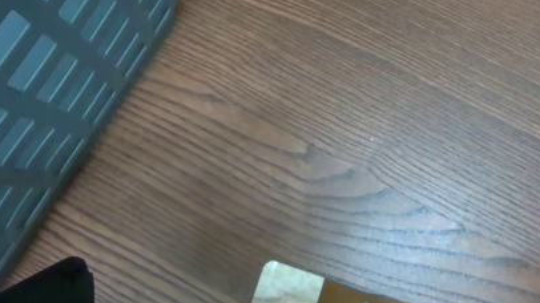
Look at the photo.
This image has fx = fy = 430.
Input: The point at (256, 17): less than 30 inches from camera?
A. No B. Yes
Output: B. Yes
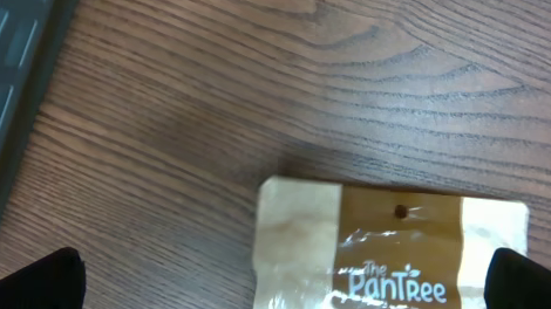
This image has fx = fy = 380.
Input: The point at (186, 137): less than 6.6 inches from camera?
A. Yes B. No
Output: B. No
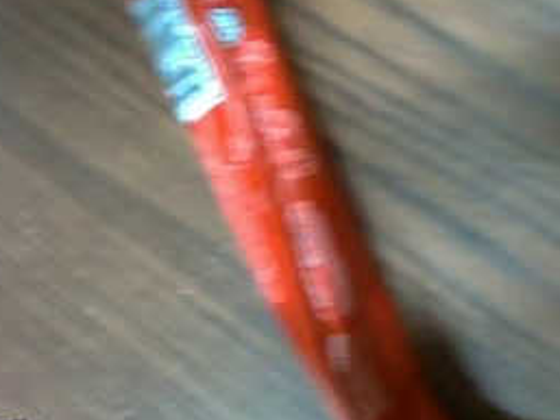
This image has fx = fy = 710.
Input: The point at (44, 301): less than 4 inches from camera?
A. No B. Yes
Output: A. No
